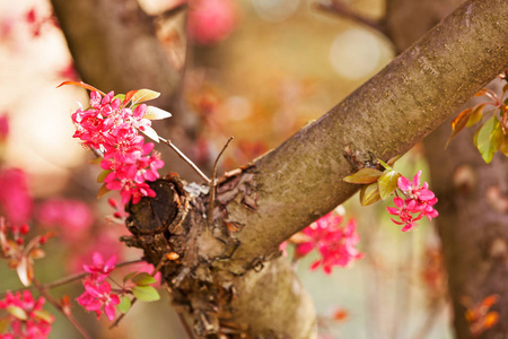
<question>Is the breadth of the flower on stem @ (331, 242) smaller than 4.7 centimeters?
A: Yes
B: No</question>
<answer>B: No</answer>
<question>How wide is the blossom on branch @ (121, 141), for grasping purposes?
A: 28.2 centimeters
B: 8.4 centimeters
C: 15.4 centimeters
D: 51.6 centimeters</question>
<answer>B: 8.4 centimeters</answer>
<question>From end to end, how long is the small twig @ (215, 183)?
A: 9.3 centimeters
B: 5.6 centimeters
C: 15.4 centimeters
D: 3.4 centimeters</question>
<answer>A: 9.3 centimeters</answer>
